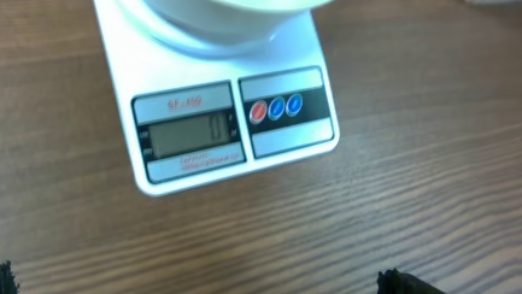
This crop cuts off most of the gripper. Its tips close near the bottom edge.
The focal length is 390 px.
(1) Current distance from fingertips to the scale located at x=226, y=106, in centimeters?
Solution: 17.5
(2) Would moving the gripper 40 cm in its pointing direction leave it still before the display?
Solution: No
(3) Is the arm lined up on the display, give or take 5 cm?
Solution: Yes
